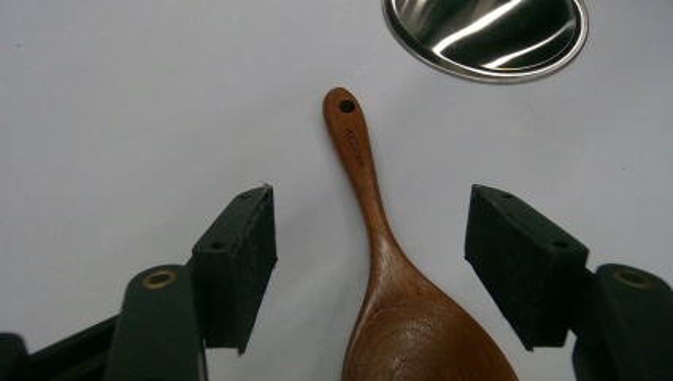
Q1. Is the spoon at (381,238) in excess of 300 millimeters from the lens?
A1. No

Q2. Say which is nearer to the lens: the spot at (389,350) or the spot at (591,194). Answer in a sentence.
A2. That's the spot at (389,350).

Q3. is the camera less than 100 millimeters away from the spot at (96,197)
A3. No

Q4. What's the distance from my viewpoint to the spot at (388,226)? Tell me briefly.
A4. Roughly 171 millimeters.

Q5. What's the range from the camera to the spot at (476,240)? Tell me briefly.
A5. Approximately 95 millimeters.

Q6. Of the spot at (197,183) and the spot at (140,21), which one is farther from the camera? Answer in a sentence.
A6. I think the spot at (140,21).

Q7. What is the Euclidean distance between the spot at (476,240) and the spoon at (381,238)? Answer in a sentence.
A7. I get 75 millimeters.

